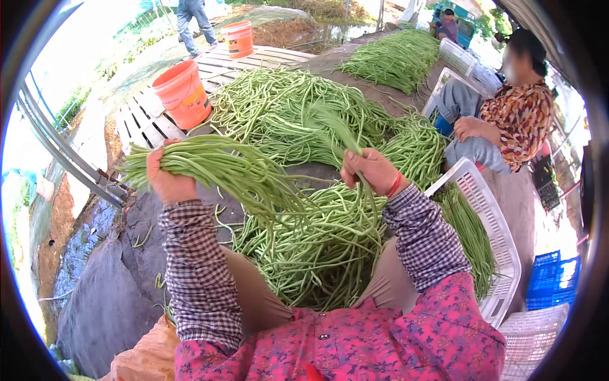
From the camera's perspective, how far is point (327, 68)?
131.7cm

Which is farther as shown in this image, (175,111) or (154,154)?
(175,111)

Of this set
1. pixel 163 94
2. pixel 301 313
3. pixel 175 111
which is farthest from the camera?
pixel 175 111

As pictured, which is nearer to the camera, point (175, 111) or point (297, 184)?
point (297, 184)

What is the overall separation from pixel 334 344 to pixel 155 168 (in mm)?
348

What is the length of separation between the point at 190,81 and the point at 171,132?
418 millimetres

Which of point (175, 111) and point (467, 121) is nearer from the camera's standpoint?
point (467, 121)

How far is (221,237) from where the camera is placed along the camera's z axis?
2.297 feet

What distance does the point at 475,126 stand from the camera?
0.43 m

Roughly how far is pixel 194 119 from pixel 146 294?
3.361 ft

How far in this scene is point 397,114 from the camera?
1.10 meters

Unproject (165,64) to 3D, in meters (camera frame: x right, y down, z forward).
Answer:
(-2.123, -1.970, 2.052)

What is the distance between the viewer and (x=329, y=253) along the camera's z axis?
52.4 cm

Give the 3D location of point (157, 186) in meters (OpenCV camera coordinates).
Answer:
(-0.209, -0.003, 0.231)

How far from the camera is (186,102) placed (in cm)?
92.8

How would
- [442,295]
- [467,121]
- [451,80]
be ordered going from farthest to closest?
[451,80]
[467,121]
[442,295]

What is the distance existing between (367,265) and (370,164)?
369 millimetres

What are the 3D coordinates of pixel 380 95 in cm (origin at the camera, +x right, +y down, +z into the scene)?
(57.2, -65.5, 116.2)

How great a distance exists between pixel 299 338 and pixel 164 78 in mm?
1431

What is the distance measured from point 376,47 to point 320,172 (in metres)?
1.38

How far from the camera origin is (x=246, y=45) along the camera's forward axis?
1.53 meters

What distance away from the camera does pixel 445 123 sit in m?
0.87

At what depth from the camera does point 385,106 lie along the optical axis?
3.583 ft
